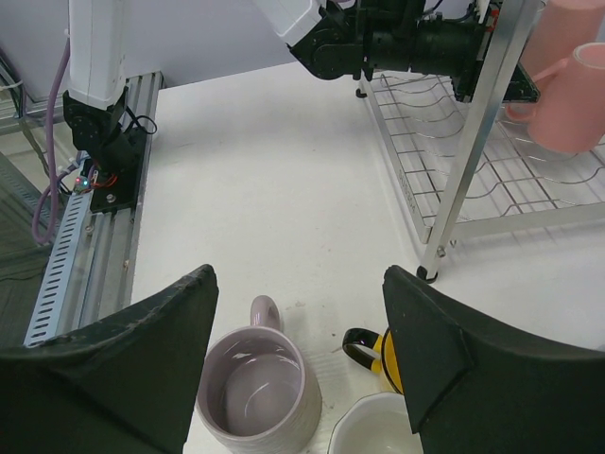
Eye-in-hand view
Q: Relative to the gripper in the camera image, which side does the lilac ceramic mug near column 259, row 394 leave unoccupied, left or right?
A: Right.
Q: If this photo were mirrored by mistake, on which side of the yellow mug near column 357, row 340 would the lilac ceramic mug near column 259, row 394 appear, right or left?
A: Right.
